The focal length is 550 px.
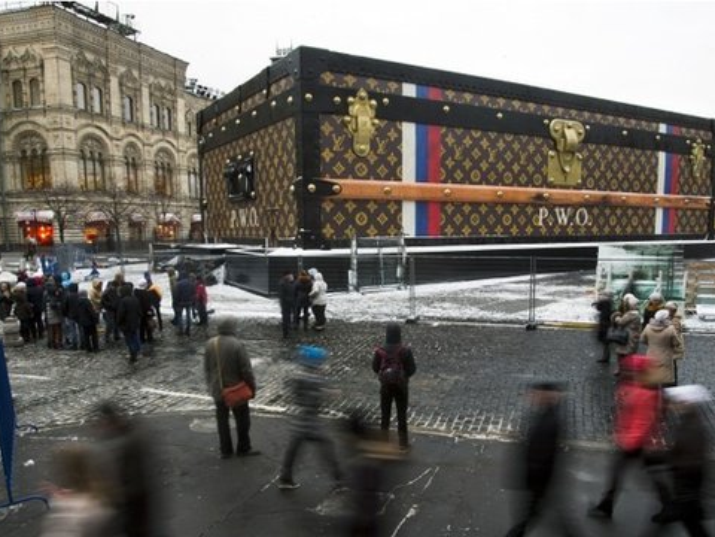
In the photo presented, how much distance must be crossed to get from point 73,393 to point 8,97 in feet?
143

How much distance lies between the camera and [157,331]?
14591 mm

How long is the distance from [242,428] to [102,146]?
45873 mm

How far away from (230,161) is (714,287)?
67.1 ft

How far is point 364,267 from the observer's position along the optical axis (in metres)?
19.9

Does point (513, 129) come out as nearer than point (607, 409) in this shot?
No

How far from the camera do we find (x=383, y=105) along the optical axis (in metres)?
21.4

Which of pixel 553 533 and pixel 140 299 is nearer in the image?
pixel 553 533

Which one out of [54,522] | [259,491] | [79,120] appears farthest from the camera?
[79,120]

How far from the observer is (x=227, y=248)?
25427 mm

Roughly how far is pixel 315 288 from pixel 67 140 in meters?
37.3

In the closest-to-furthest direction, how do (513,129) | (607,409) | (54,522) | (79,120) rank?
(54,522) → (607,409) → (513,129) → (79,120)

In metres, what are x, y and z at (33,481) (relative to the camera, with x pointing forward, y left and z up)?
(6.39, 3.73, -2.45)

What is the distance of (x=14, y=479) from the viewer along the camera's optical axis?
21.1 ft

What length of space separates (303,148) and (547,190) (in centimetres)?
1246

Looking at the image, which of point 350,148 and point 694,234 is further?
point 694,234

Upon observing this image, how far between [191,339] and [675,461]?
1147 centimetres

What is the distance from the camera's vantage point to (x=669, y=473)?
4.84 meters

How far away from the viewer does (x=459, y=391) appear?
915 centimetres

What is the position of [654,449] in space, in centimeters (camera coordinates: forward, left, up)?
(509, -276, -168)

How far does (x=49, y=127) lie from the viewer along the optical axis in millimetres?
43015

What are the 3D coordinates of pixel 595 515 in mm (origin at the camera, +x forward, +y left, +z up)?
(5218, -2263, -2347)

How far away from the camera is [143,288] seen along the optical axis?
13.4 meters
